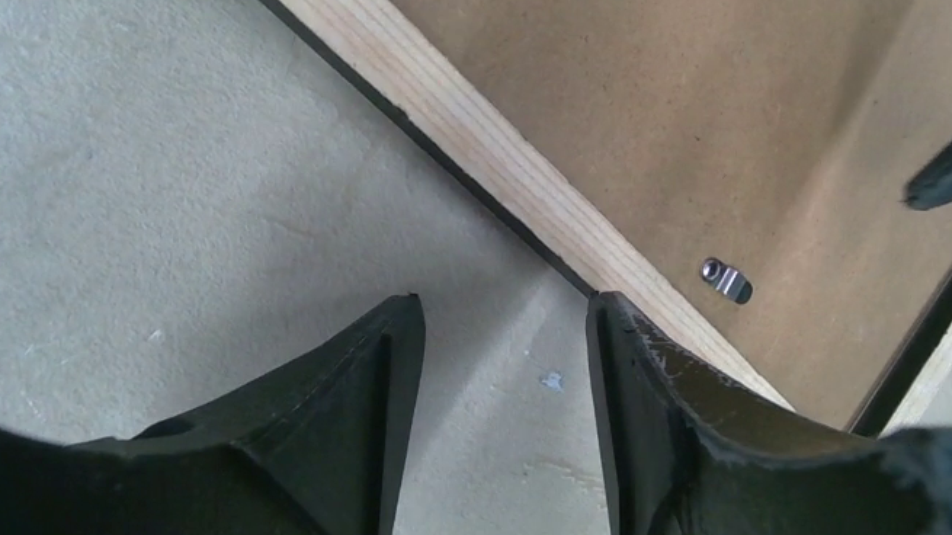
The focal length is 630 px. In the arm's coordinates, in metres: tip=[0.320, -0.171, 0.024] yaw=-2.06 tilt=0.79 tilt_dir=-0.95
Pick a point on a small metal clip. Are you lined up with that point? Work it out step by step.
Small metal clip: at (721, 275)
Where the gripper would land if lowered vertically: (488, 293)
Error right in the picture ≈ 0.068 m
Error up in the picture ≈ -0.001 m
Picture right, in the arm's axes = (cos(yaw), sin(yaw)) = (cos(-2.06), sin(-2.06)) = (-0.470, -0.883)
Picture up, in the arm's axes = (-sin(yaw), cos(yaw)) = (0.883, -0.470)
Move = error right * picture right + error up * picture up = 0.068 * (-0.470, -0.883) + (-0.001) * (0.883, -0.470) = (-0.033, -0.060) m
Goal = tip + move = (0.320, -0.171) + (-0.033, -0.060) = (0.287, -0.231) m
Distance to move = sqrt((-0.033)^2 + (-0.060)^2) = 0.068 m
Lined up (within 0.02 m)? 0.068 >= 0.02, so no
